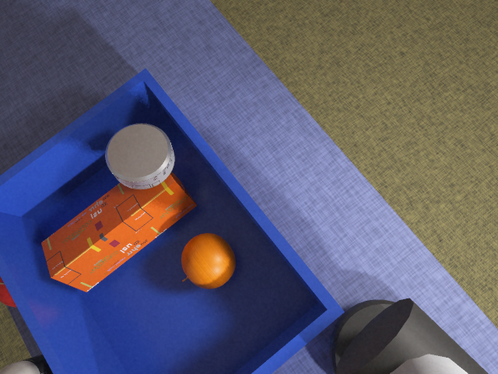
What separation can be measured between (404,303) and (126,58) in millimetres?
582

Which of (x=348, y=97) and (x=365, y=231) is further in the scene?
(x=348, y=97)

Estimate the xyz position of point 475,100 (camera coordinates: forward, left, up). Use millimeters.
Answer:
(1310, -822, 312)

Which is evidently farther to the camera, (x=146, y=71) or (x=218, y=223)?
(x=218, y=223)

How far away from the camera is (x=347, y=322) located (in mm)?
469

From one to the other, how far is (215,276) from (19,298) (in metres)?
0.235

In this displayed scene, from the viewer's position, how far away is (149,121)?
1.889 feet

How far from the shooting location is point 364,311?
47.1 cm

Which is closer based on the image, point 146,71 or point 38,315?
point 38,315

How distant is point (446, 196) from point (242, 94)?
95.3 centimetres

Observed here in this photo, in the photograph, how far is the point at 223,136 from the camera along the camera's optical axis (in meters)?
0.589

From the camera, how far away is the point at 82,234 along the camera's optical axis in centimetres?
48.8

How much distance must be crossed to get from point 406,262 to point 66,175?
1.694 feet

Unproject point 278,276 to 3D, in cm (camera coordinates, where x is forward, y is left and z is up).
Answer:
(52.3, -4.3, -12.9)

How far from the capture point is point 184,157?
583 millimetres

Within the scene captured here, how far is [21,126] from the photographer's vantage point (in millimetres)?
632

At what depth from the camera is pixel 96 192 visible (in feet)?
1.915
